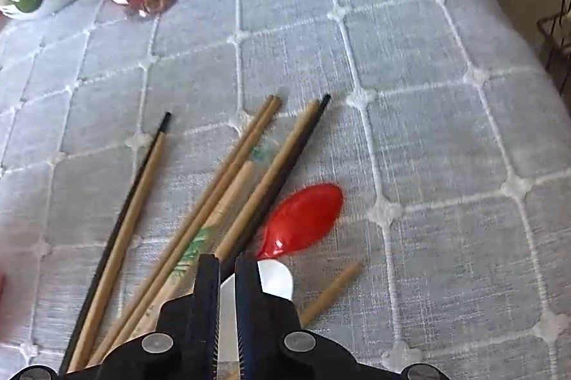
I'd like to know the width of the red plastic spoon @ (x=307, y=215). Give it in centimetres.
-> 2.6 centimetres
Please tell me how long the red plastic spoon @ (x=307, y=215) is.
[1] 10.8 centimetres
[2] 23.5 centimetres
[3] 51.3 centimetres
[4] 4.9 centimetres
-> 4
